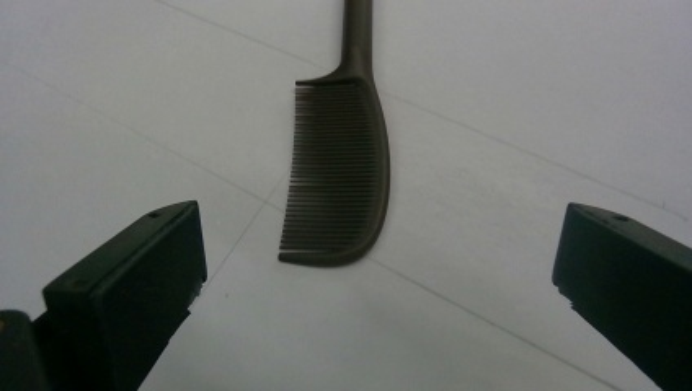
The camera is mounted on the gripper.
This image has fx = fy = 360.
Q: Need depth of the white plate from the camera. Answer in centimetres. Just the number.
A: not in this picture
